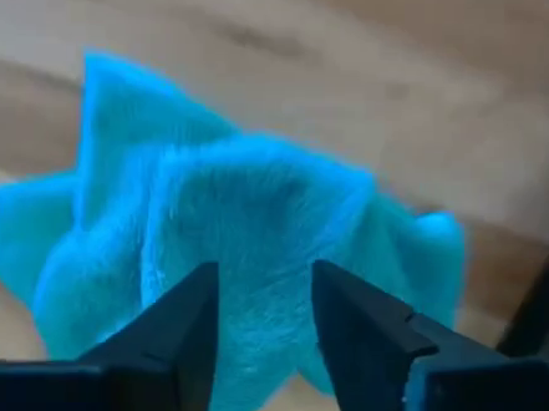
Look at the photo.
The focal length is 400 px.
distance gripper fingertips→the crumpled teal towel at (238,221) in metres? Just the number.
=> 0.025
